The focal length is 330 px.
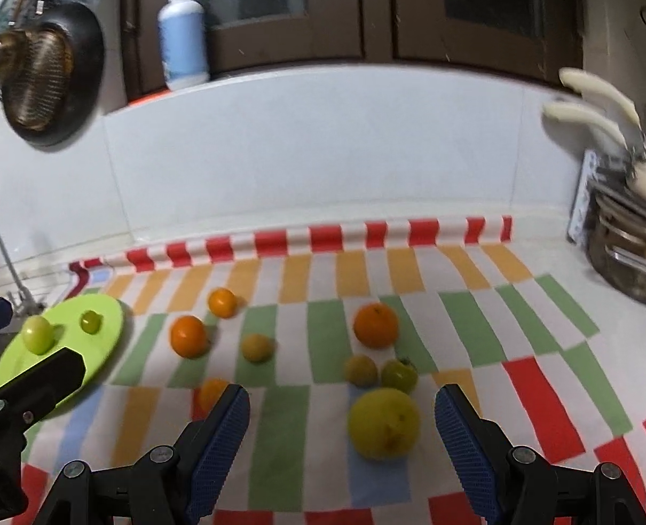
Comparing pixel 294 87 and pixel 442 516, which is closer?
pixel 442 516

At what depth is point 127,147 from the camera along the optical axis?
1.252 ft

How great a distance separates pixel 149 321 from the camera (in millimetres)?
345

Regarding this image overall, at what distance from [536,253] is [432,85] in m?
0.278

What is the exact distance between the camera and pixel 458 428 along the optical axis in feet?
0.274

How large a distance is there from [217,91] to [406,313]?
0.346 metres

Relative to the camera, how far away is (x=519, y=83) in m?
0.353

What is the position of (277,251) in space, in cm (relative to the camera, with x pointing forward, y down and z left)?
(44.6, -1.6, 6.1)

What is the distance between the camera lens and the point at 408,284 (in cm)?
37.0

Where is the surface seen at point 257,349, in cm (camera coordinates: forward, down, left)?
(27.5, 7.4, 5.7)

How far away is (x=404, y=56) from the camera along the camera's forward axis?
39.5 centimetres

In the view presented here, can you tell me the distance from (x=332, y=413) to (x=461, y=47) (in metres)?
0.503

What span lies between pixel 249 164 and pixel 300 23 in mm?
220

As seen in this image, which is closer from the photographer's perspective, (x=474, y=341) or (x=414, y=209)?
(x=474, y=341)

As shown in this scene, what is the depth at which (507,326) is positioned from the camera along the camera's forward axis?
11.54 inches

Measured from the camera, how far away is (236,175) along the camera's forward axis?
0.417 metres

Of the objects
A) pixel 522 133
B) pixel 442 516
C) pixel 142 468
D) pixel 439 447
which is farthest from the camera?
pixel 522 133

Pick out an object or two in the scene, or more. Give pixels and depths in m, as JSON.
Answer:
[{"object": "large yellow-green fruit", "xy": [383, 423], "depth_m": 0.174}]
